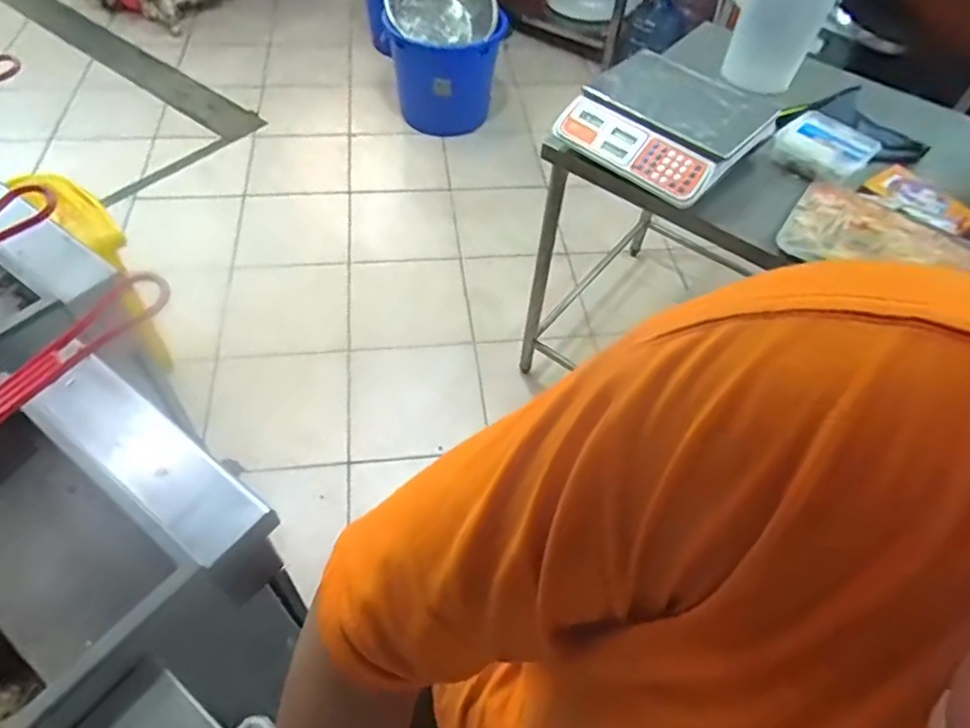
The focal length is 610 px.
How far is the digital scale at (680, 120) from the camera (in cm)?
120.7
